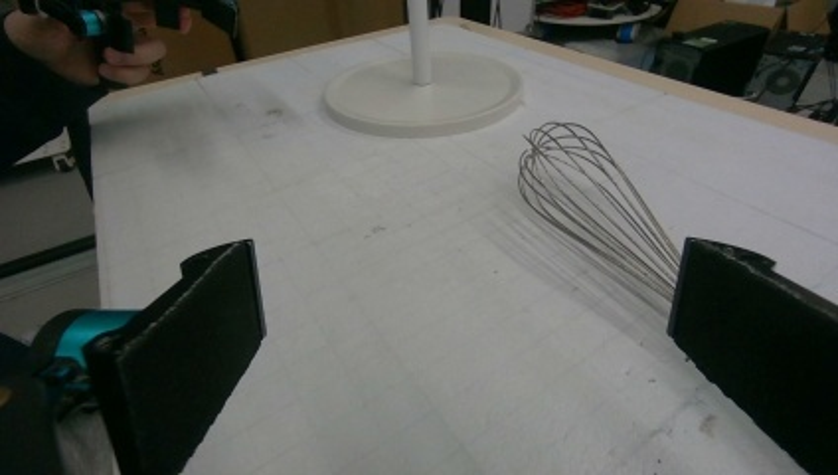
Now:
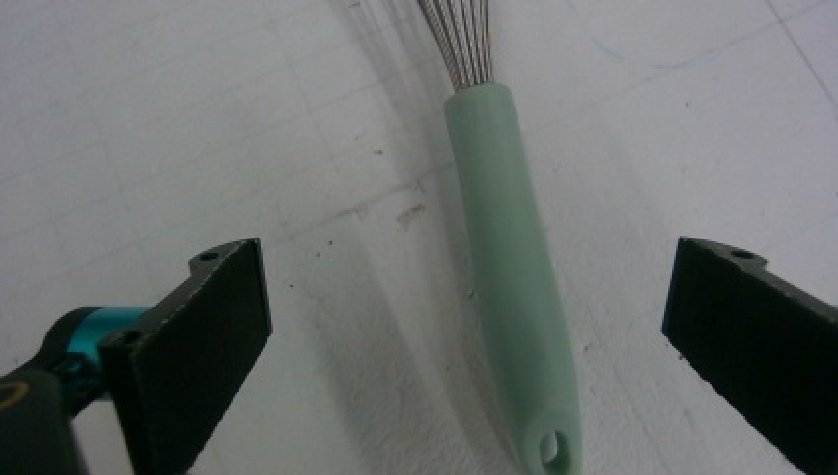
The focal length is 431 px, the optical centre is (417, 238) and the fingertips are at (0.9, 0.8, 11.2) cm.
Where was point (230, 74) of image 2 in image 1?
[513, 345]
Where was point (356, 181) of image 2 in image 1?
[648, 405]
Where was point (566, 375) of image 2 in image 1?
out of view
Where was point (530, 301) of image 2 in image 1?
out of view
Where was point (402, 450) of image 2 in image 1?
out of view
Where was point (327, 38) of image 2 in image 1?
[568, 311]
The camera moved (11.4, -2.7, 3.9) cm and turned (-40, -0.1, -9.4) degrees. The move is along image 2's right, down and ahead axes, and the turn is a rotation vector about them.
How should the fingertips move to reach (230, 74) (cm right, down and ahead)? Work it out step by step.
Match in image 1: (513, 345)
Lens distortion: small
Corrected for the turn = (513, 345) rotated by (40, 0.1, 9.4) degrees = (527, 45)
Parallax in x = 527 - 230 = 297 px
Pixels from centre = 527 - 417 = 110 px
Depth = (focal length * move right - pixels from centre * move ahead) / parallax = (431 * 11.4 - 110 * 3.9) / 297 = (4913.4 - 429) / 297 = 4484.4 / 297 = 15.1 cm
Right of the camera = (x - centre x) * depth / focal length = (230 - 417) * 15.1 / 431 = -6.6 cm
Down from the camera = (y - centre y) * depth / focal length = (74 - 238) * 15.1 / 431 = -5.7 cm
From the fingertips = (right, down, depth) - fingertips = (-6.6, -5.7, 15.1) - (0.9, 0.8, 11.2) = (-7.5, -6.5, 3.9) cm
Between the fingers? no
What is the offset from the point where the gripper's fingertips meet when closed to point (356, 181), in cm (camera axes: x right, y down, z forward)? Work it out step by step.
Match in image 1: (648, 405)
Lens distortion: small
Corrected for the turn = (648, 405) rotated by (40, 0.1, 9.4) degrees = (635, 128)
Parallax in x = 635 - 356 = 279 px
Pixels from centre = 635 - 417 = 218 px
Depth = (focal length * move right - pixels from centre * move ahead) / parallax = (431 * 11.4 - 218 * 3.9) / 279 = (4913.4 - 850.2) / 279 = 4063.2 / 279 = 14.6 cm
Right of the camera = (x - centre x) * depth / focal length = (356 - 417) * 14.6 / 431 = -2.1 cm
Down from the camera = (y - centre y) * depth / focal length = (181 - 238) * 14.6 / 431 = -1.9 cm
From the fingertips = (right, down, depth) - fingertips = (-2.1, -1.9, 14.6) - (0.9, 0.8, 11.2) = (-3.0, -2.7, 3.4) cm
Between the fingers? no
